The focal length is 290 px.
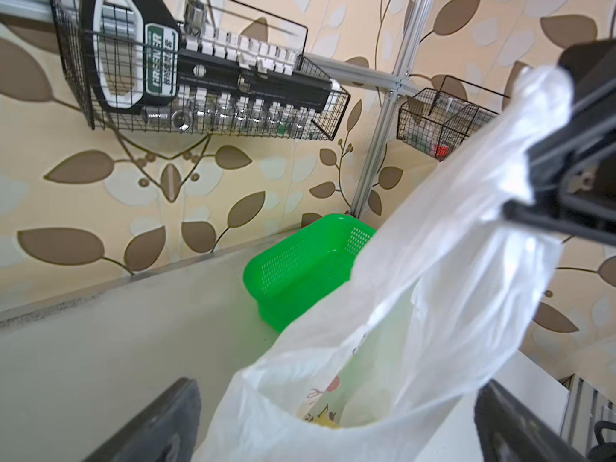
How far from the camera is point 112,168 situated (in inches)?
19.80

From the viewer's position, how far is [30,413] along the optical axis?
1.320 feet

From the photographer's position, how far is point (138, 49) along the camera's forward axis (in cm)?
31.5

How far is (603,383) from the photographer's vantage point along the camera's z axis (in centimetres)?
56.5

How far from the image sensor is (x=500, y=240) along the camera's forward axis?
7.6 centimetres

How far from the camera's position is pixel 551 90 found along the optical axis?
5.9 cm

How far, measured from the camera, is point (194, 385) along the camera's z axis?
0.309 ft

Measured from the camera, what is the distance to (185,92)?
36.2 cm

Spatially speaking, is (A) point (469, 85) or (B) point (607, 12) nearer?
(B) point (607, 12)

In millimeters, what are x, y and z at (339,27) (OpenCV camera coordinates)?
(71, -410, 609)

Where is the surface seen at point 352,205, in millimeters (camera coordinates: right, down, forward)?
(162, -84, 989)

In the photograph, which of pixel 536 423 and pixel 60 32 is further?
pixel 60 32

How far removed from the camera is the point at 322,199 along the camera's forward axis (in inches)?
34.39

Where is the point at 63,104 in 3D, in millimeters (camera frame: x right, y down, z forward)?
(-331, -162, 430)

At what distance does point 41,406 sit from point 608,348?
1.00 m

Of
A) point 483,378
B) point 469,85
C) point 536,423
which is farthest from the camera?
point 469,85

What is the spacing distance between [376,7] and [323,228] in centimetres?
49.2

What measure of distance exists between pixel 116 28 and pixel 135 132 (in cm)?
22.1

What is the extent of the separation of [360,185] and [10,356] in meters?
0.84

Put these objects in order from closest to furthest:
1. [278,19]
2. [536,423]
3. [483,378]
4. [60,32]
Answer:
[536,423] → [483,378] → [60,32] → [278,19]

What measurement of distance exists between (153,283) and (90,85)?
0.37 m

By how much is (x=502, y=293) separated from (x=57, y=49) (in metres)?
0.54

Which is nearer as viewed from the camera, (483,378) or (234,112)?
(483,378)
